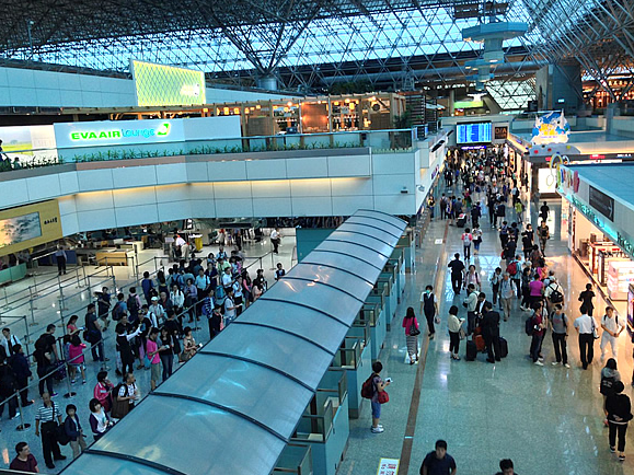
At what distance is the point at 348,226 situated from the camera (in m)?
16.8

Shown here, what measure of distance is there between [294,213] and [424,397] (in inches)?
459

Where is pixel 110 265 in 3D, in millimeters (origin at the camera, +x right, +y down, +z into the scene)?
(-8794, 1188, 24422)

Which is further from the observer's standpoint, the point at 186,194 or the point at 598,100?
the point at 598,100

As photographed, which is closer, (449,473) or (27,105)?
(449,473)

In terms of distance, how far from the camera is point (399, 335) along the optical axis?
1379 cm

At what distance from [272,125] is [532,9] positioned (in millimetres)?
37314

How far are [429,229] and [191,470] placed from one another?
2549 centimetres

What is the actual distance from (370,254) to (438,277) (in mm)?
6037

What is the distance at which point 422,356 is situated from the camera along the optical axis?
12234 mm

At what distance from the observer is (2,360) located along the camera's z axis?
1071cm

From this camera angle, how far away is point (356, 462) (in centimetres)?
830

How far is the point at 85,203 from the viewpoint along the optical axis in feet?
65.7

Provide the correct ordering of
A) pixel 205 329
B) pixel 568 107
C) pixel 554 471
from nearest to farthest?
pixel 554 471
pixel 205 329
pixel 568 107

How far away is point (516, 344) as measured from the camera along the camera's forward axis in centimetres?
1279

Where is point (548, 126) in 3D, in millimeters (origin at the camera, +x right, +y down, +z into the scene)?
(11965, -5754, 29864)

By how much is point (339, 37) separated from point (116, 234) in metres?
52.3

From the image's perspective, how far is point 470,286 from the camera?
508 inches

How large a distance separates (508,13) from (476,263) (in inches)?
2121

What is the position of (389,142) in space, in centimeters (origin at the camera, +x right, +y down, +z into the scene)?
(251, -329, 2004)

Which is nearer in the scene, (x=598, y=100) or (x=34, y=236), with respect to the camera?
(x=34, y=236)

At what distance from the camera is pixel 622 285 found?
14633 millimetres

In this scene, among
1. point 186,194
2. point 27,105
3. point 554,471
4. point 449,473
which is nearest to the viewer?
point 449,473
